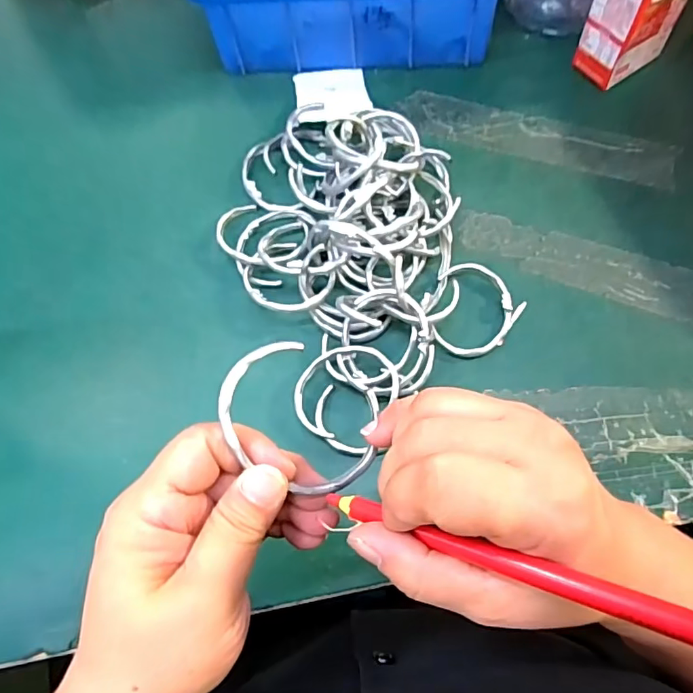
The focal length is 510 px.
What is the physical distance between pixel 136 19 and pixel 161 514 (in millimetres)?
501

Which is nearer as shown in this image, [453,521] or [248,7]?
[453,521]

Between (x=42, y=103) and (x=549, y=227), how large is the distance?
42.7 centimetres

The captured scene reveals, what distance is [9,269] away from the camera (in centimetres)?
40.8

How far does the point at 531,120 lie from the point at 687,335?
8.27 inches

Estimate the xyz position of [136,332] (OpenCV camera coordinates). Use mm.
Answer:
(-146, -7, 379)

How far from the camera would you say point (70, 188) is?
43.3 centimetres

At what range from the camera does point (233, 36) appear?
435 mm

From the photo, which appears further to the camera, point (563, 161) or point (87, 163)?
point (87, 163)

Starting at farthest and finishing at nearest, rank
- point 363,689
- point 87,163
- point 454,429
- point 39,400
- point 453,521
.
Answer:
point 87,163, point 39,400, point 363,689, point 454,429, point 453,521

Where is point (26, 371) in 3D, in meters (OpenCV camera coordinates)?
(-0.217, 0.020, 0.371)

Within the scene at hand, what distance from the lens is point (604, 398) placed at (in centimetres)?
32.4

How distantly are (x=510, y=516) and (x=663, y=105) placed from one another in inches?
16.75

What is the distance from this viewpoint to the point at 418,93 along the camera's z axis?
444mm

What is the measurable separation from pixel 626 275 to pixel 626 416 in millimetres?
106

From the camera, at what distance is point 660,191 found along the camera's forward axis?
15.23 inches

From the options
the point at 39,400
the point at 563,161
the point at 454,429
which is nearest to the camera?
the point at 454,429

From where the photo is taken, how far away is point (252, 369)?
352mm

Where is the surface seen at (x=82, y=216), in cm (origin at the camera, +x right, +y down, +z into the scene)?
(-19.9, -9.7, 42.3)

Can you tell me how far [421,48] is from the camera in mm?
435

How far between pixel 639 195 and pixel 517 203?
0.312 feet

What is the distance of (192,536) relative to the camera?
0.622 ft
